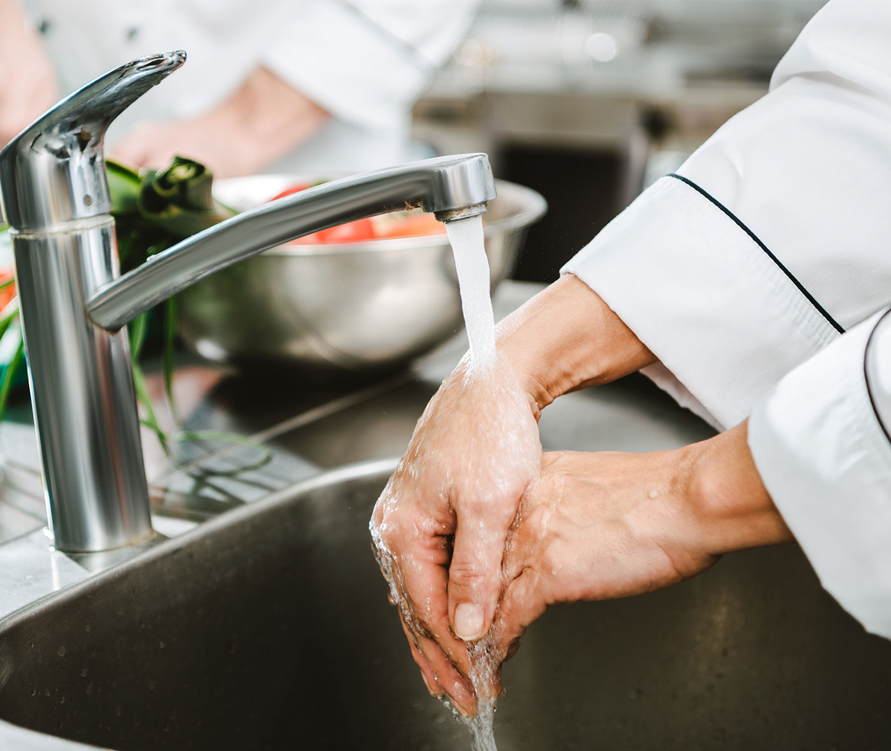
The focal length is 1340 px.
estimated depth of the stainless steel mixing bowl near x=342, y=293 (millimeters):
882
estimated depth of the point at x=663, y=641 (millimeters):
856
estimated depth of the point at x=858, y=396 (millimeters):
621
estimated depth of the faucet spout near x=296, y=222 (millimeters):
661
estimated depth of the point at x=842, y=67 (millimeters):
756
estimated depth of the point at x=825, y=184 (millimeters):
752
